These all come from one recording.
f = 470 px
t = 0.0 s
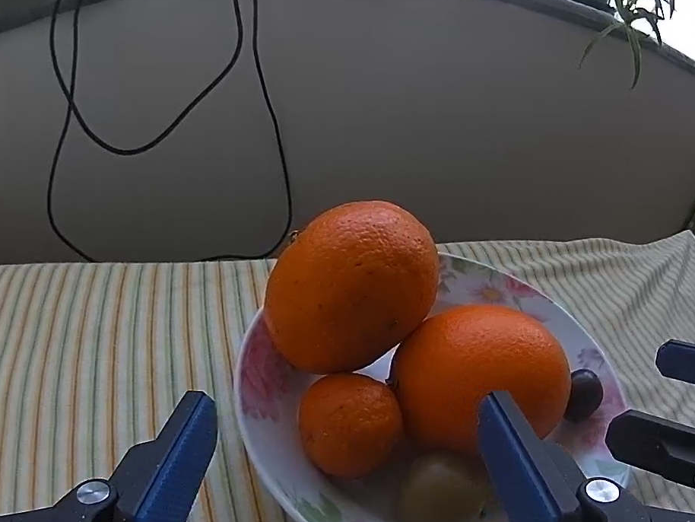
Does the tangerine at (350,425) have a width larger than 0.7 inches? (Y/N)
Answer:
Y.
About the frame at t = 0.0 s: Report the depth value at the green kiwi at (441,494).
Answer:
5.6 inches.
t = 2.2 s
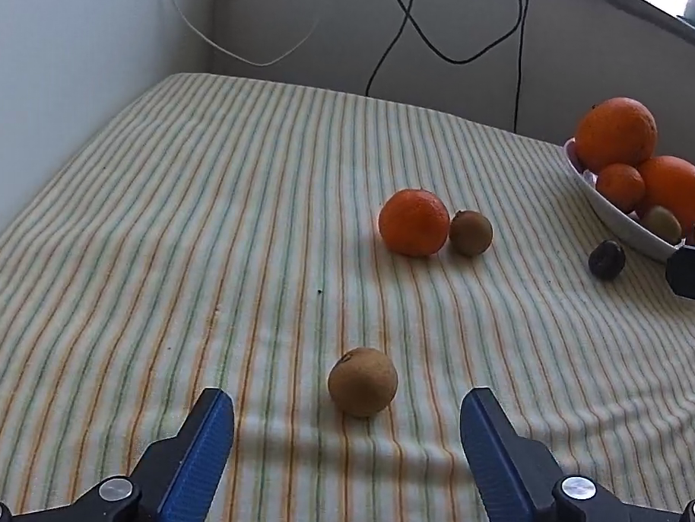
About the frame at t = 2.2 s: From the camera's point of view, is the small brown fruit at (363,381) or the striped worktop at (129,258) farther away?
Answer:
The striped worktop.
